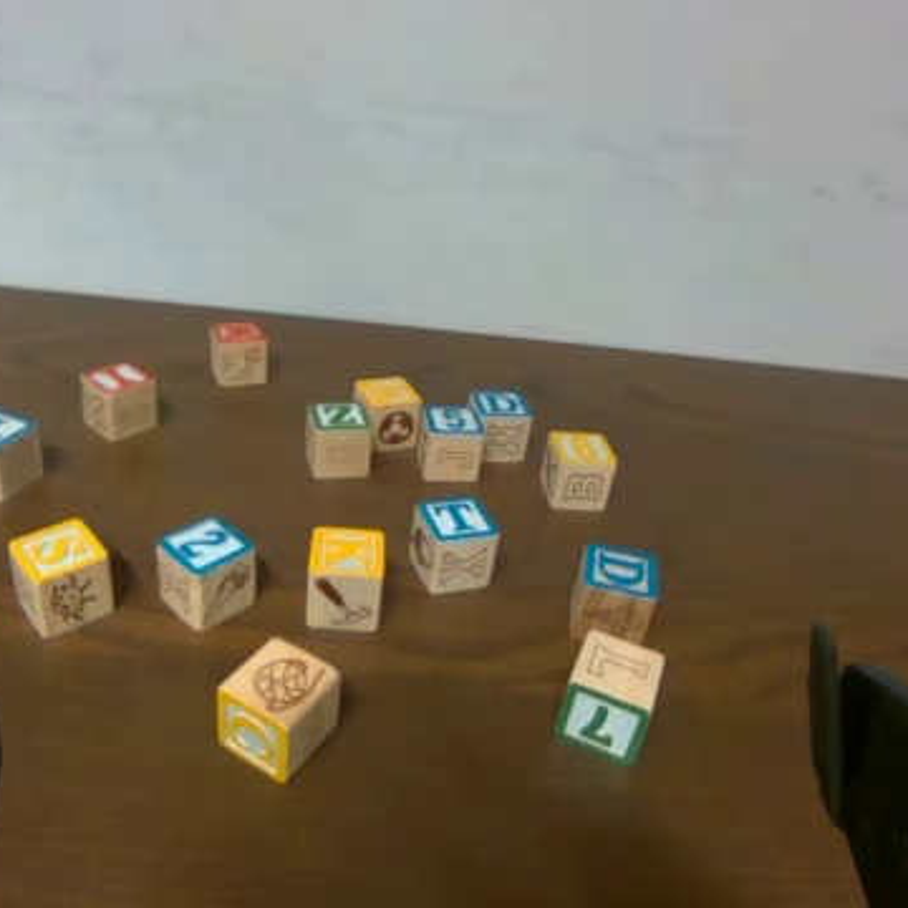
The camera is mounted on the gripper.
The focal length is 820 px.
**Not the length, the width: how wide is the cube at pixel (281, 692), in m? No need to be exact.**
I'd say 0.04 metres.

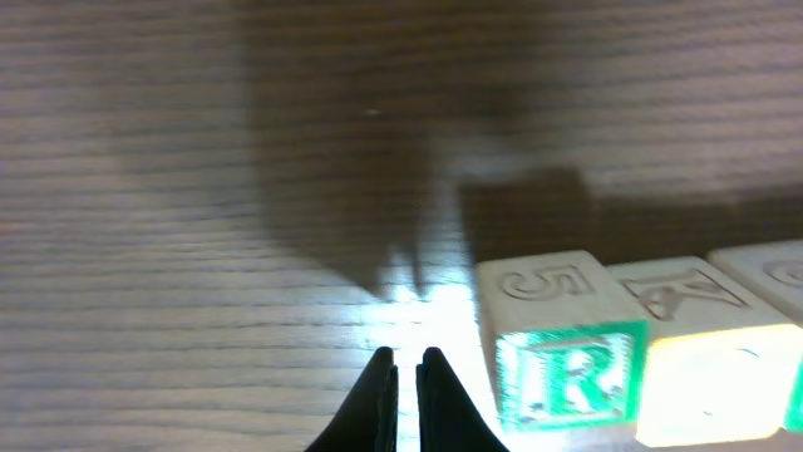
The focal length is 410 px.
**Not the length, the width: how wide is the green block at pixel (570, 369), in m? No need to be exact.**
I'd say 0.03 metres.

